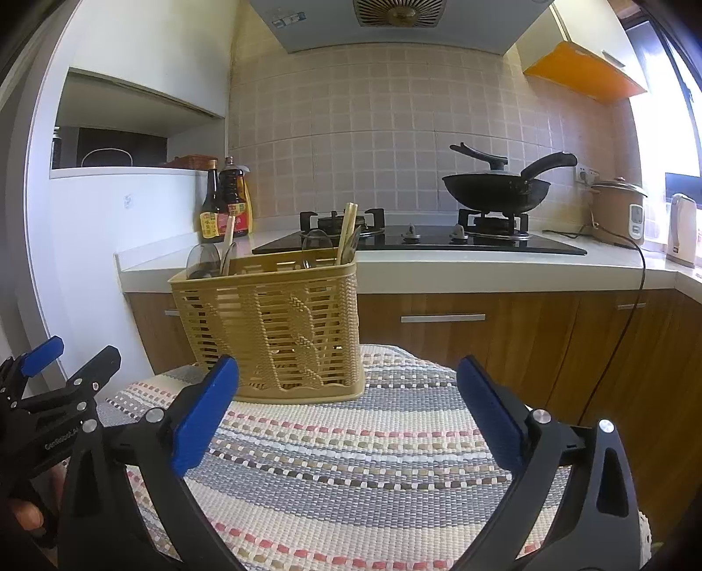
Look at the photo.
Question: Judge whether the surface at 225,471 lies more than 7 cm away from the camera.
(A) Yes
(B) No
Answer: A

Question: For this image, determine the depth of the surface at 296,105.
(A) 183.9 cm
(B) 84.4 cm
Answer: B

Question: From the camera, how far is the surface at 424,390?
(A) 26.5 cm
(B) 15.2 cm
Answer: A

Question: Tell me how far into the scene the surface at 507,330 sits, measured from the camera.
(A) 41.7 cm
(B) 175.5 cm
(C) 85.5 cm
(D) 20.3 cm
Answer: A

Question: In this picture, how far from the camera is the surface at 522,349?
(A) 89.8 cm
(B) 42.7 cm
Answer: B

Question: Give me the depth of the surface at 457,81.
(A) 19.1 cm
(B) 37.7 cm
(C) 146.7 cm
(D) 74.3 cm
Answer: D

Question: Estimate the distance from the camera to the surface at 446,242.
(A) 104.0 cm
(B) 49.3 cm
(C) 23.4 cm
(D) 11.1 cm
Answer: B

Question: What's the length of the vector from the surface at 522,349 to the surface at 446,242?
(A) 50.0 cm
(B) 25.8 cm
Answer: B

